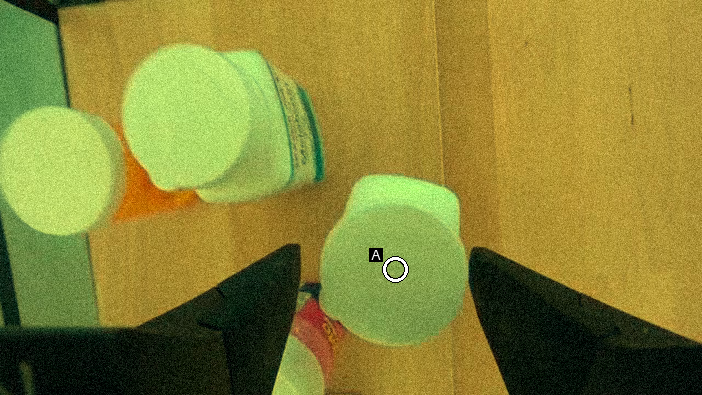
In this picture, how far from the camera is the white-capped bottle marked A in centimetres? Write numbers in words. nine centimetres
